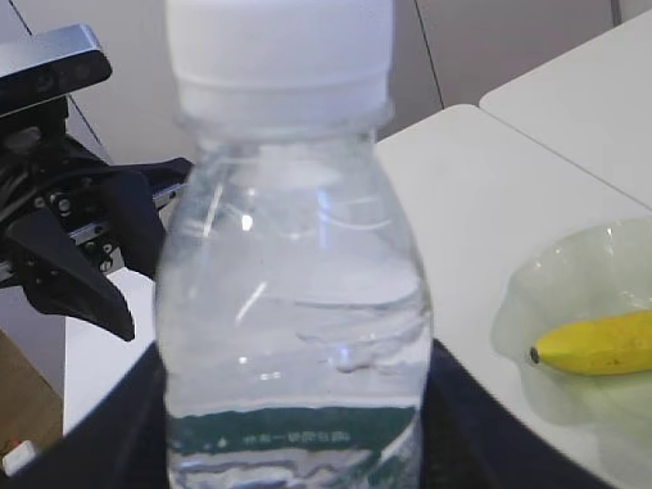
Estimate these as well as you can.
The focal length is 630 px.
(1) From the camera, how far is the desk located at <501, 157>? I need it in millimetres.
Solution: I'd estimate 766 millimetres.
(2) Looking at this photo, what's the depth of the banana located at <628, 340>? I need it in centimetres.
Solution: Approximately 47.4 centimetres.
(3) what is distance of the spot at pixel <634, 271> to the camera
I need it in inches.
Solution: About 21.0 inches from the camera.
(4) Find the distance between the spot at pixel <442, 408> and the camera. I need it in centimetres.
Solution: 9.2 centimetres or so.
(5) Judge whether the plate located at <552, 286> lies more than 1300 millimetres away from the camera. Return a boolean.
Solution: false
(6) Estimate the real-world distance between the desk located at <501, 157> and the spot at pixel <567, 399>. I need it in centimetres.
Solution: Best guess: 36.0 centimetres.
